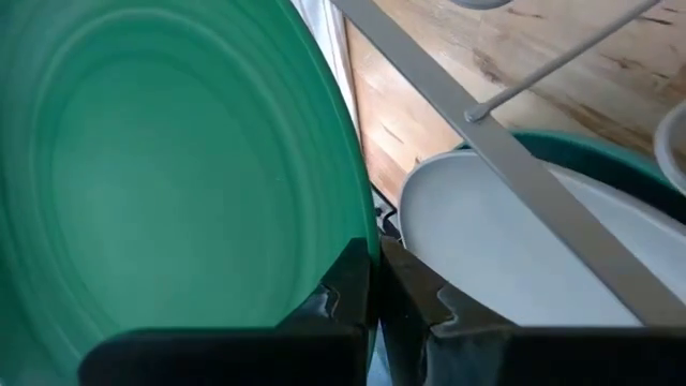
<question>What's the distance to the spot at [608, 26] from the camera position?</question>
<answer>around 177 millimeters</answer>
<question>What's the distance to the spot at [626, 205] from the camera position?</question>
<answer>around 146 millimeters</answer>
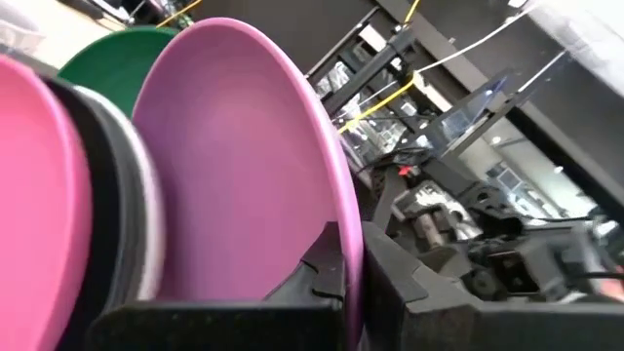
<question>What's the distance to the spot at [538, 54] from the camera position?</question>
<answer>around 3014 millimeters</answer>
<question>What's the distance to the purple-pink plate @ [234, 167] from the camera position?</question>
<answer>around 155 millimeters</answer>
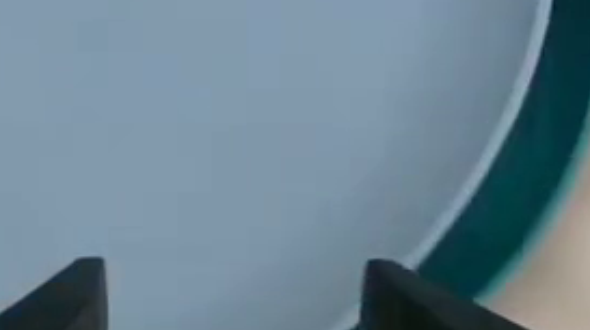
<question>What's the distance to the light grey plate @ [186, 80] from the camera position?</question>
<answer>around 261 millimeters</answer>
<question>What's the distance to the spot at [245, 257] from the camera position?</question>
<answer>around 226 millimeters</answer>
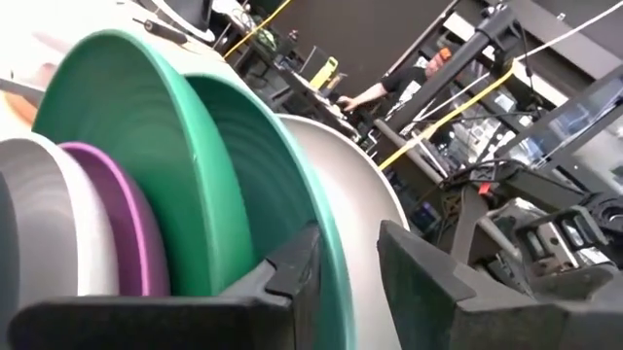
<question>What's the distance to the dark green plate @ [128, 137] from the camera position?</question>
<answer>around 171 millimeters</answer>
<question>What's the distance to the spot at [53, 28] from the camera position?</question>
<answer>around 415 millimeters</answer>
